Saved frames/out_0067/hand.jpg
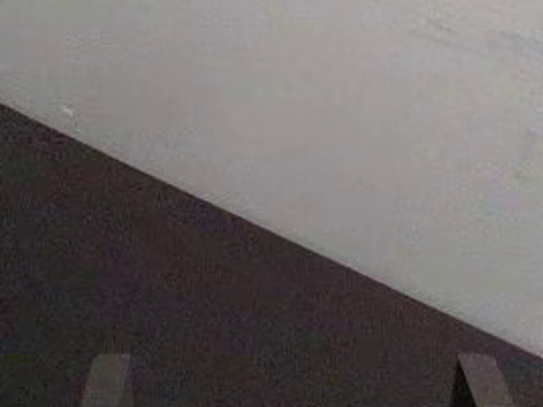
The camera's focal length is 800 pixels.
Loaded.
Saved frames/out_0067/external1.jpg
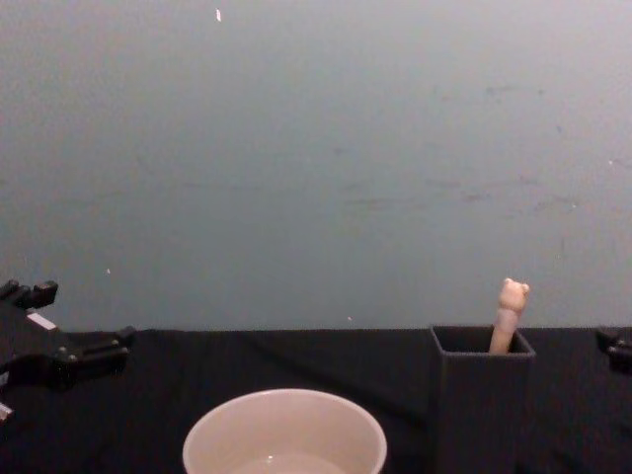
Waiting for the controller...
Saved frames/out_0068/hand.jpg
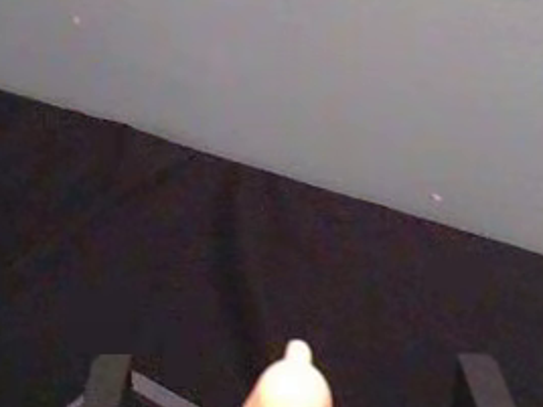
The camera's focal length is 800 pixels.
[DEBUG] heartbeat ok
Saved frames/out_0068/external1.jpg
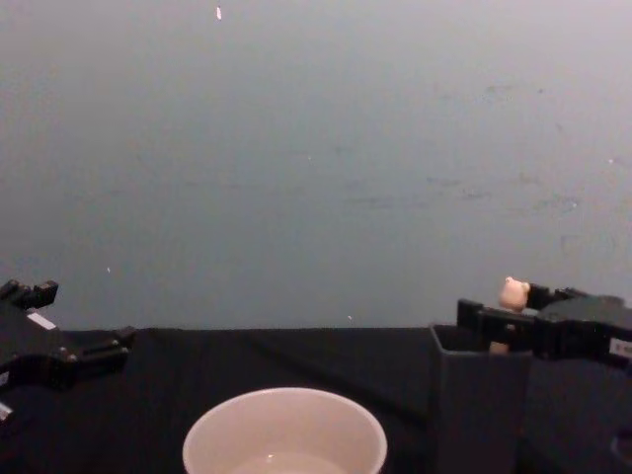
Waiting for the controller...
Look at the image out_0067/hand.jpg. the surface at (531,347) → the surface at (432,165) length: 12.0 cm
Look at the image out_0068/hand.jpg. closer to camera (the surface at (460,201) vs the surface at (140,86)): the surface at (460,201)
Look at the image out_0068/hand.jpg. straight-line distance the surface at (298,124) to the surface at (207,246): 10.3 cm
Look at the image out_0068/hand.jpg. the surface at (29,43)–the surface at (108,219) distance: 21.5 cm
